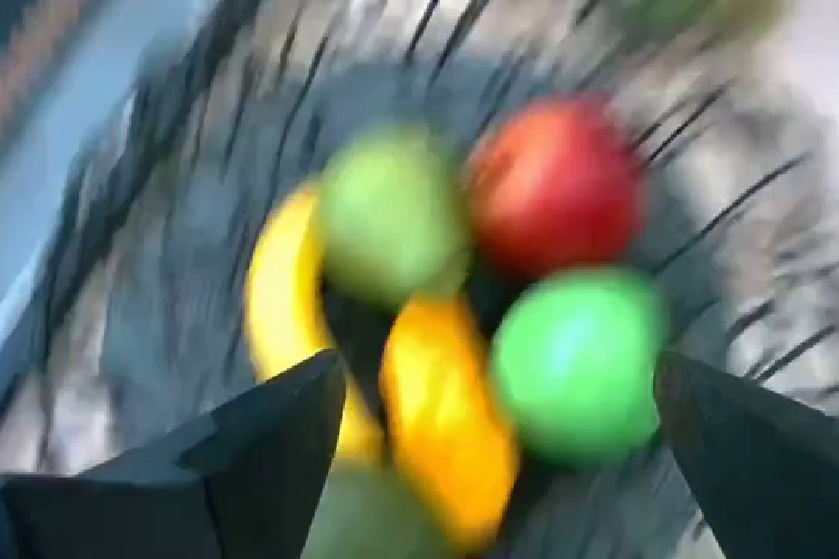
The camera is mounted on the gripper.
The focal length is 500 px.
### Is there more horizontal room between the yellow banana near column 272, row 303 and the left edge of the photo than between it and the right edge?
no

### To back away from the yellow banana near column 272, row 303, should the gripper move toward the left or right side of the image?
right

